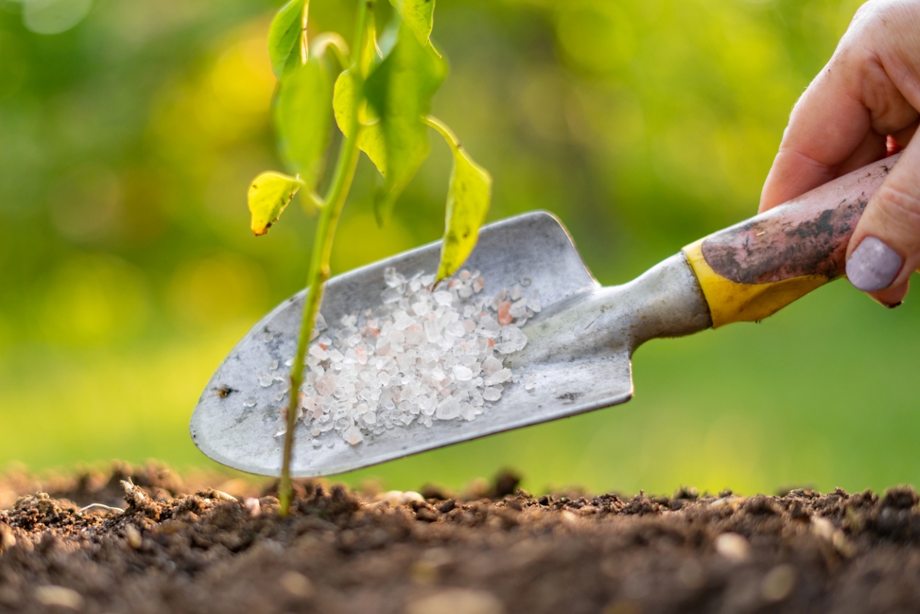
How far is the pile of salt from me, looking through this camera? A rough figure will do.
316 millimetres
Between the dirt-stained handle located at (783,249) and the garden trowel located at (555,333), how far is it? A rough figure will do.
80 millimetres
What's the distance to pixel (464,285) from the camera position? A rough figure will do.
347 millimetres
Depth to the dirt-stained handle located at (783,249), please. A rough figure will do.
296 millimetres
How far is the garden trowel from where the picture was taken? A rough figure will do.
320 millimetres
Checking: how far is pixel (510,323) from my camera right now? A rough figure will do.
333 millimetres
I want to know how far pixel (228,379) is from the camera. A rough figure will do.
321 millimetres
